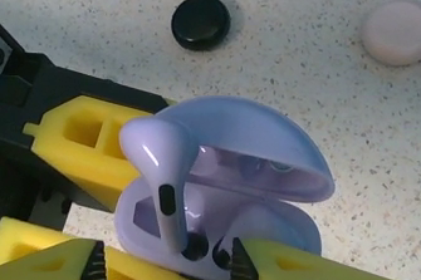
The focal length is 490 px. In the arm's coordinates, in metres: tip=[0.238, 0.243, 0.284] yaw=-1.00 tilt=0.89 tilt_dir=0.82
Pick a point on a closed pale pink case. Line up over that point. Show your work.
Closed pale pink case: at (400, 34)
Where the gripper would land: (201, 267)
Offset right in the picture ~ 0.099 m
Offset up in the picture ~ 0.159 m
Picture right, in the arm's axes = (cos(yaw), sin(yaw)) = (cos(-1.00), sin(-1.00)) = (0.540, -0.841)
Picture up, in the arm's axes = (-sin(yaw), cos(yaw)) = (0.841, 0.540)
Move = offset right * picture right + offset up * picture up = 0.099 * (0.540, -0.841) + 0.159 * (0.841, 0.540) = (0.187, 0.003) m
Goal = tip + move = (0.238, 0.243) + (0.187, 0.003) = (0.425, 0.246) m
Length of the move = sqrt(0.187**2 + 0.003**2) = 0.187 m
Lined up already (within 0.02 m)? 0.187 >= 0.02, so no
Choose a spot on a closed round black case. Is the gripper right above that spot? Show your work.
Closed round black case: at (199, 20)
Where the gripper would land: (201, 267)
Offset right in the picture ~ -0.047 m
Offset up in the picture ~ 0.195 m
Picture right, in the arm's axes = (cos(yaw), sin(yaw)) = (cos(-1.00), sin(-1.00)) = (0.540, -0.841)
Picture up, in the arm's axes = (-sin(yaw), cos(yaw)) = (0.841, 0.540)
Move = offset right * picture right + offset up * picture up = -0.047 * (0.540, -0.841) + 0.195 * (0.841, 0.540) = (0.139, 0.145) m
Goal = tip + move = (0.238, 0.243) + (0.139, 0.145) = (0.377, 0.388) m
Length of the move = sqrt(0.139**2 + 0.145**2) = 0.201 m
Lined up (within 0.02 m)? 0.201 >= 0.02, so no
